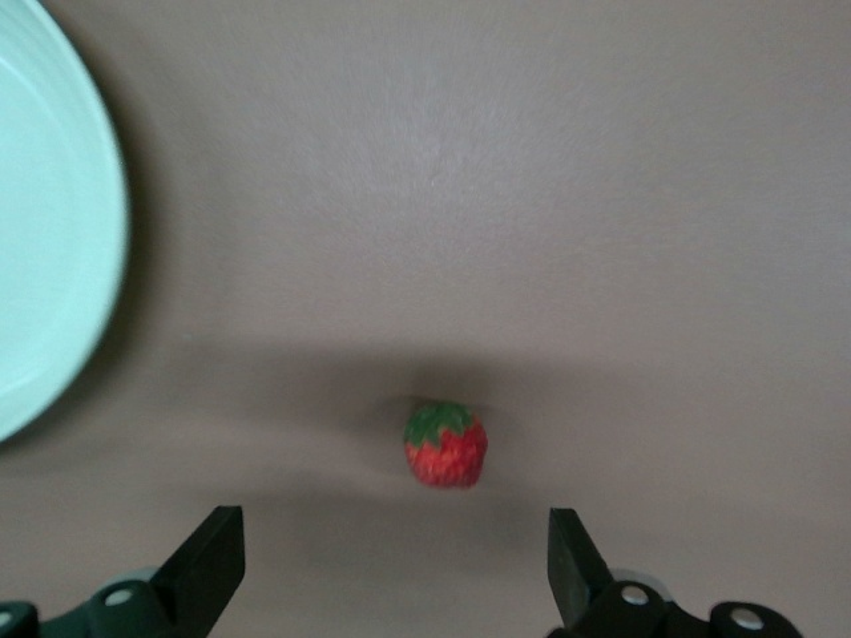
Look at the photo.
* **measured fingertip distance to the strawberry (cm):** 3
